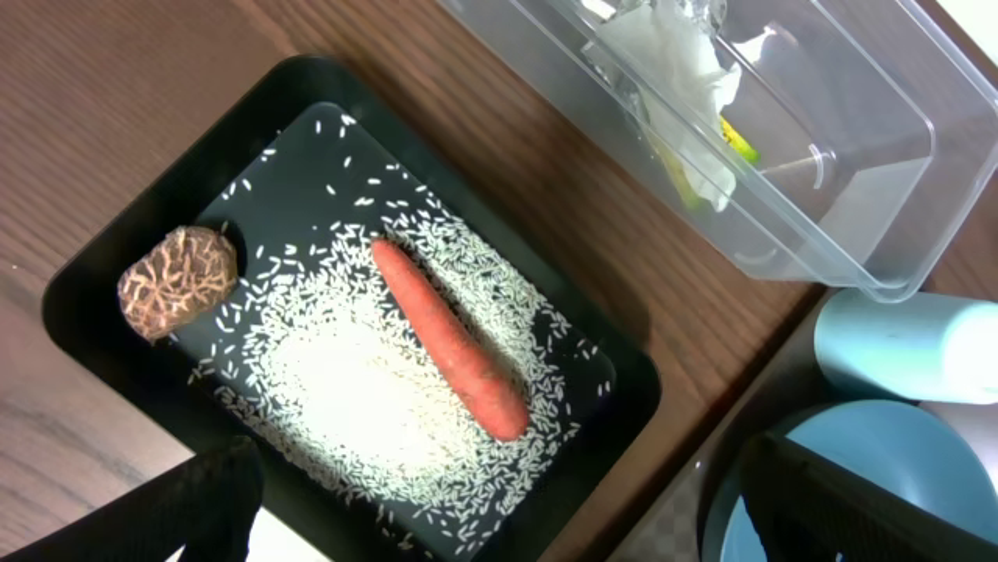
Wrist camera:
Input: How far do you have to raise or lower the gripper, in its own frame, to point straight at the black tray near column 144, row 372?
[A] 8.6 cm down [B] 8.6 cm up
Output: [A]
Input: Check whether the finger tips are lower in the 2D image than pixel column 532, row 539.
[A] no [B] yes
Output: [A]
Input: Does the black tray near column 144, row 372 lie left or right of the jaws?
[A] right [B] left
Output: [B]
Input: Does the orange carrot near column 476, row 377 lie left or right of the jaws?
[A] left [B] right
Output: [A]
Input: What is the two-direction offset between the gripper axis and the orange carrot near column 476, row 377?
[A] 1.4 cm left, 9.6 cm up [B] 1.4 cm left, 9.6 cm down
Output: [B]
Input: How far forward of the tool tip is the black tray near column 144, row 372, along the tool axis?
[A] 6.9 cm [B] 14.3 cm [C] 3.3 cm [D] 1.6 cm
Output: [B]
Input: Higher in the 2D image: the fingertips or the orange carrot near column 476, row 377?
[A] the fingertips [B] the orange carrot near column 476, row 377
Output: [B]
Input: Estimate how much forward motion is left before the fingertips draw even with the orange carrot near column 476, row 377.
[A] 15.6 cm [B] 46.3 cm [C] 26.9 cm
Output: [A]
